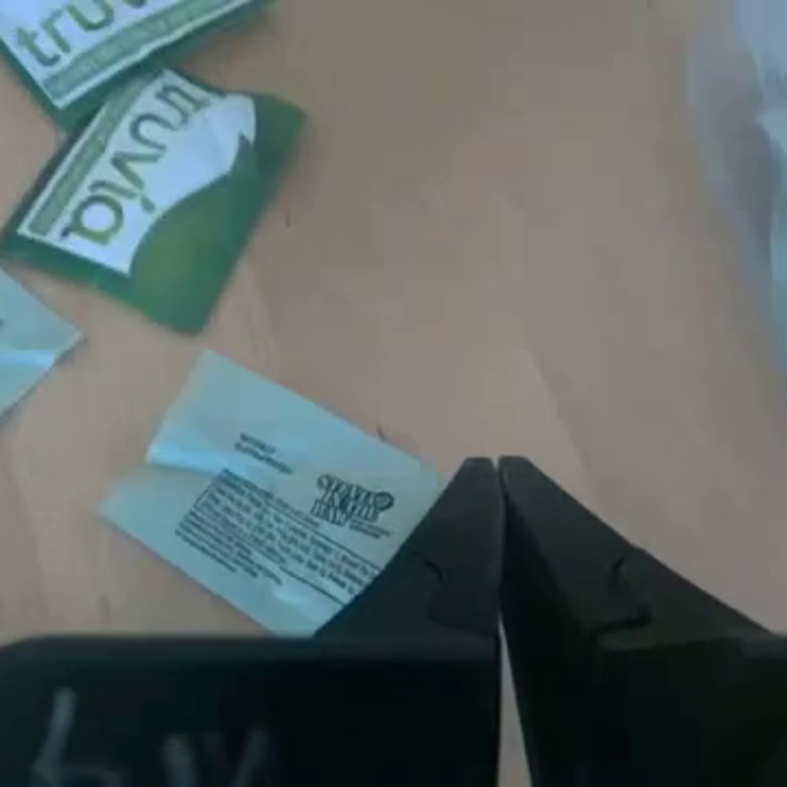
the green packet at x=141, y=210 width (real) (cm): 3.9
measured depth of the green packet at x=141, y=210 (cm): 13.2
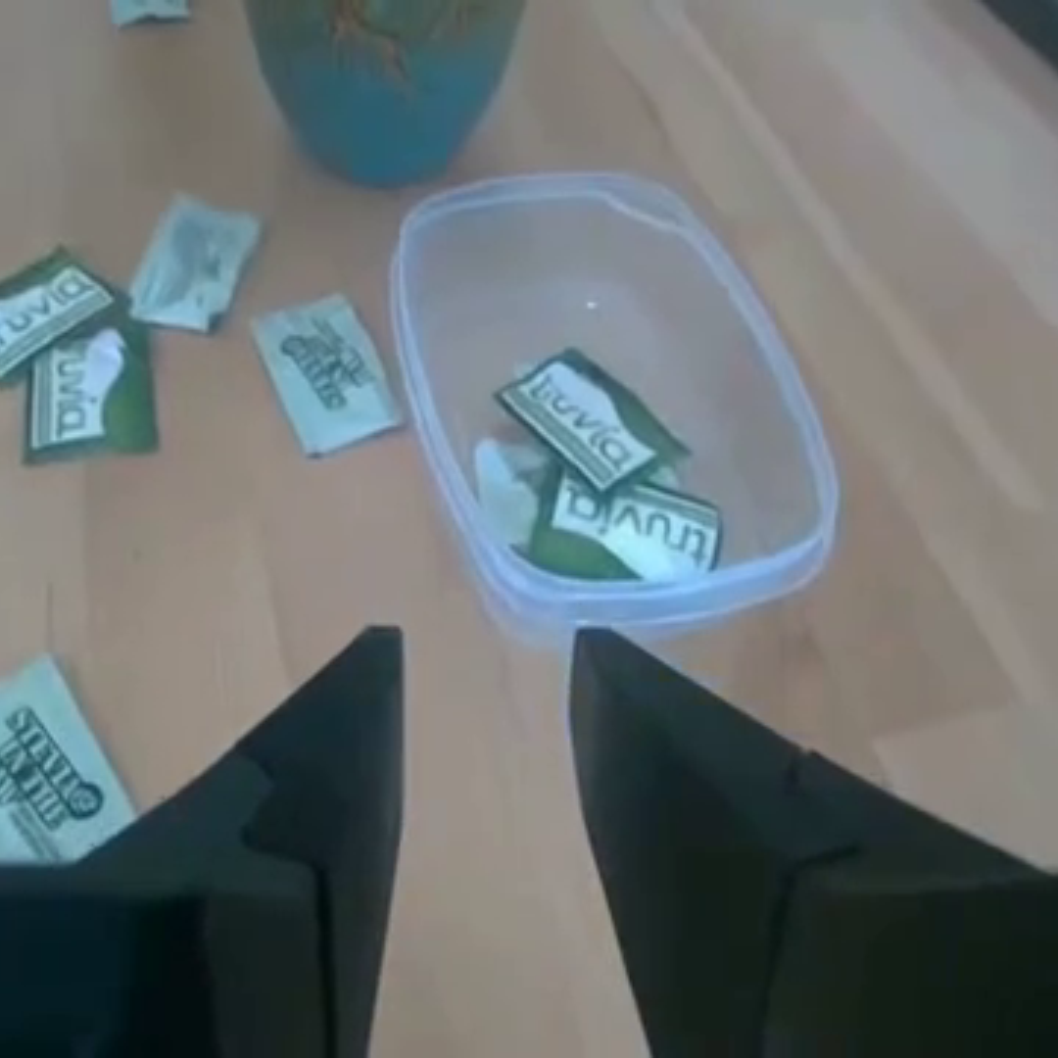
the pale packet at x=318, y=351 width (real) (cm): 3.4
measured depth of the pale packet at x=318, y=351 (cm): 30.7
